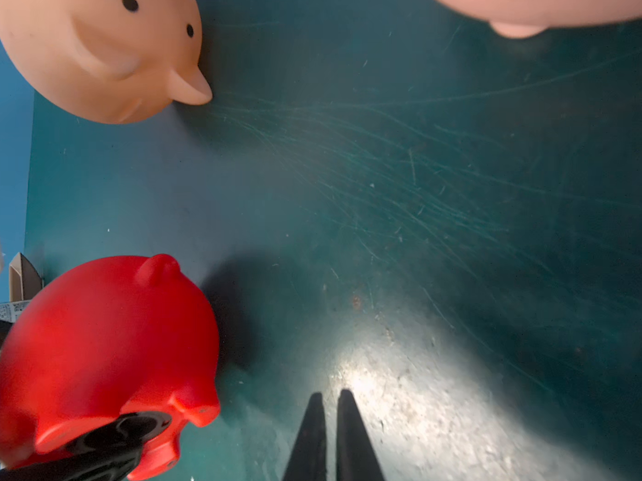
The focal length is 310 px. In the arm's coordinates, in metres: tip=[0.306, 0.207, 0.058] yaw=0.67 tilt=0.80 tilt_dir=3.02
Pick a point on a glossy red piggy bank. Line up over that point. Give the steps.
Glossy red piggy bank: pixel (97, 341)
Going straight down, the gripper lands at: (390, 373)
Error right in the image ≈ -0.116 m
Error up in the image ≈ 0.009 m
Image right, in the arm's axes = (cos(yaw), sin(yaw)) = (cos(0.67), sin(0.67)) = (0.784, 0.621)
Image up, in the arm's axes = (-sin(yaw), cos(yaw)) = (-0.621, 0.784)
Move = error right × image right + error up × image up = -0.116 × (0.784, 0.621) + 0.009 × (-0.621, 0.784) = (-0.097, -0.065) m
Target = tip + move = (0.306, 0.207) + (-0.097, -0.065) = (0.209, 0.142) m
Length of the move = √((-0.097)² + (-0.065)²) = 0.117 m
Lined up already (within 0.02 m)? 0.117 ≥ 0.02, so no
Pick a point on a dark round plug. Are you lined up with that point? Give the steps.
Dark round plug: pixel (136, 425)
Going straight down, the gripper lands at: (390, 373)
Error right in the image ≈ -0.123 m
Error up in the image ≈ -0.036 m
Image right, in the arm's axes = (cos(yaw), sin(yaw)) = (cos(0.67), sin(0.67)) = (0.784, 0.621)
Image up, in the arm's axes = (-sin(yaw), cos(yaw)) = (-0.621, 0.784)
Move = error right × image right + error up × image up = -0.123 × (0.784, 0.621) + (-0.036) × (-0.621, 0.784) = (-0.074, -0.105) m
Target = tip + move = (0.306, 0.207) + (-0.074, -0.105) = (0.232, 0.102) m
Length of the move = √((-0.074)² + (-0.105)²) = 0.128 m
Lined up (within 0.02 m)? 0.128 ≥ 0.02, so no
